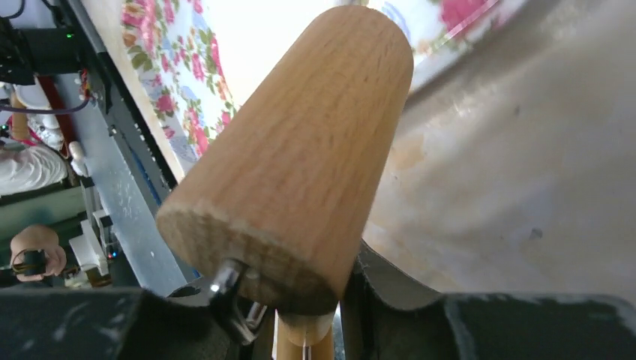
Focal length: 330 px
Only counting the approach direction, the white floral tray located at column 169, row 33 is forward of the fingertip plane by 18 cm.
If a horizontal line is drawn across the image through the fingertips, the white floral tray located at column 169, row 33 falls above it.
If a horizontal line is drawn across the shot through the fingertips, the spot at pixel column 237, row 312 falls below it.
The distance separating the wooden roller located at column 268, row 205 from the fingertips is 8 cm.
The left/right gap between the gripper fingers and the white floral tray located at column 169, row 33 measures 12 cm to the left.
